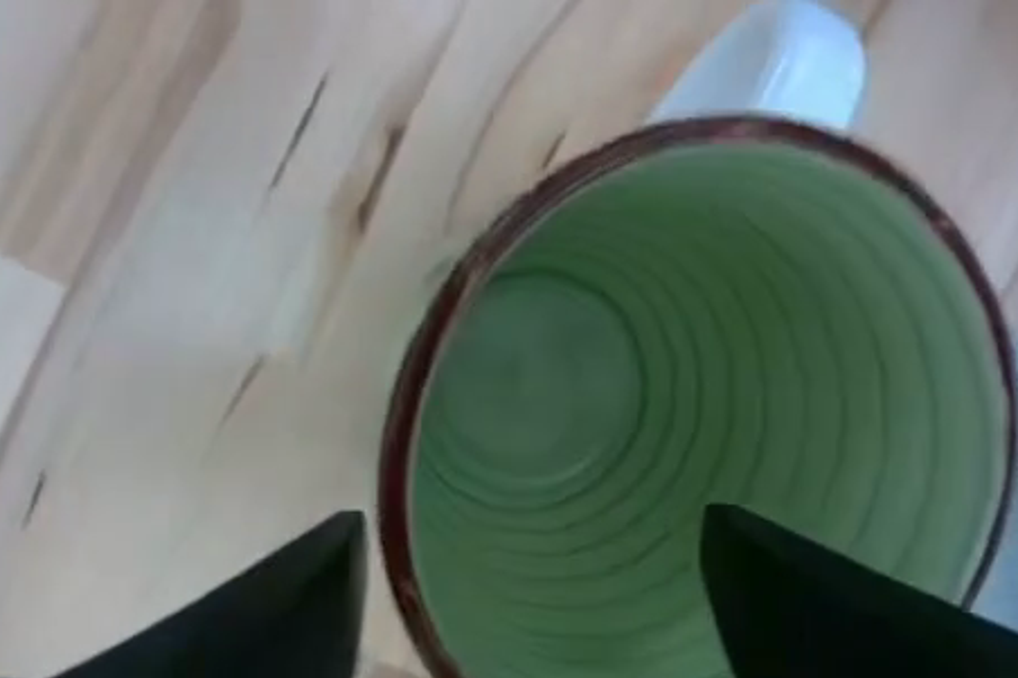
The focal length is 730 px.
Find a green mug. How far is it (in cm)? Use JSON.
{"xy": [649, 397], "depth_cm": 17.7}
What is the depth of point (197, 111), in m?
0.16
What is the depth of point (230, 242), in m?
0.16
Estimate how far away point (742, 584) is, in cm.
9.3
